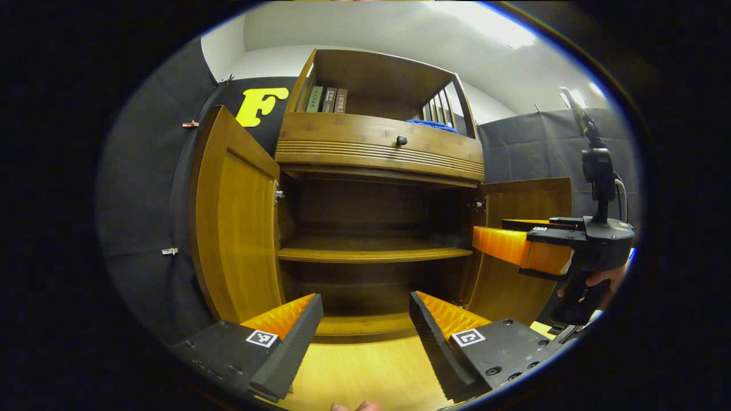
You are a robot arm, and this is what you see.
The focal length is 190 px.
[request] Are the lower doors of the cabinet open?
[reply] Yes, both lower doors are swung open.
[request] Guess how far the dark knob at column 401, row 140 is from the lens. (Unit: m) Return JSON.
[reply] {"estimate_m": 0.388}
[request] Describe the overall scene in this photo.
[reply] A wooden cabinet stands in a space lined with dark fabric, seen through a round wide-angle lens. Gripper jaws with orange inner surfaces reach in from the bottom, and another similar gripper is held on the right. A large yellow letter hangs on the dark backdrop to the left.
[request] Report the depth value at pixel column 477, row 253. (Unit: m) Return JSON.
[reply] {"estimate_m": 0.456}
